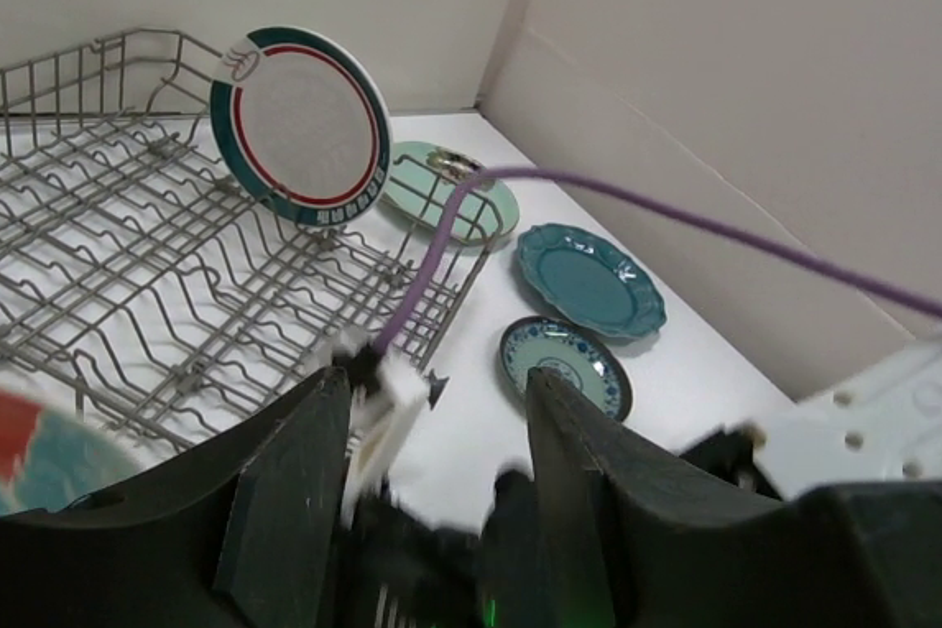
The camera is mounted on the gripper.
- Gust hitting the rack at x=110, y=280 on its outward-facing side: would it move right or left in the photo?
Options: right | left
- right
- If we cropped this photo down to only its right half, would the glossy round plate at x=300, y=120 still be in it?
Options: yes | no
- no
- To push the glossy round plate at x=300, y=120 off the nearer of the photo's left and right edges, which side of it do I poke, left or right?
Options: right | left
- right
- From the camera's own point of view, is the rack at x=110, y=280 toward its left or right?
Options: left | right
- left
